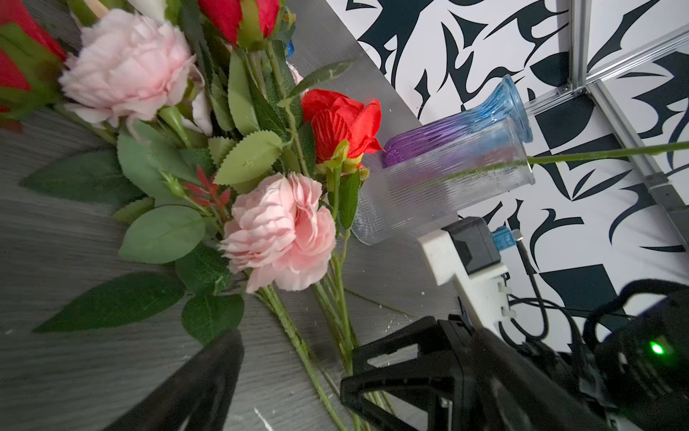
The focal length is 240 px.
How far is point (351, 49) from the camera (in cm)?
50.1
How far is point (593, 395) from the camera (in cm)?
14.5
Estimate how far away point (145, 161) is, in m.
0.14
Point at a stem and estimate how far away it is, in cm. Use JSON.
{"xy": [290, 115], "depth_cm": 18.8}
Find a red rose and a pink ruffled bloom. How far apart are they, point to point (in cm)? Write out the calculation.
Red rose: pixel (341, 117), depth: about 18.3 cm
Pink ruffled bloom: pixel (278, 240), depth: about 13.3 cm
Difference in the image plane: about 8.6 cm
Depth difference = 18.3 - 13.3 = 5.0 cm
Straight-line distance = sqrt(difference in the image plane^2 + depth difference^2) = sqrt(8.6^2 + 5.0^2) = 9.9 cm
